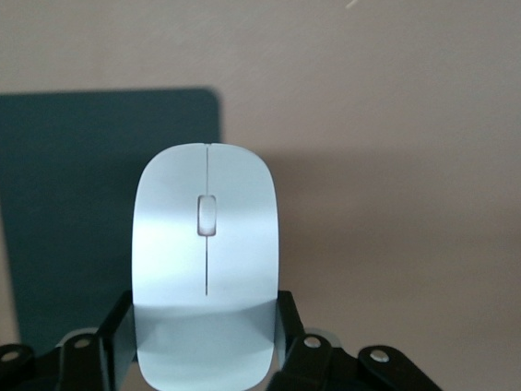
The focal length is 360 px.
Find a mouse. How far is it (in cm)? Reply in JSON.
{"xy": [206, 234], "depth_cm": 13.1}
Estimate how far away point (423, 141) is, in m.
0.256
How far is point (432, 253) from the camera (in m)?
0.273
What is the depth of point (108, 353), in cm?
11.9
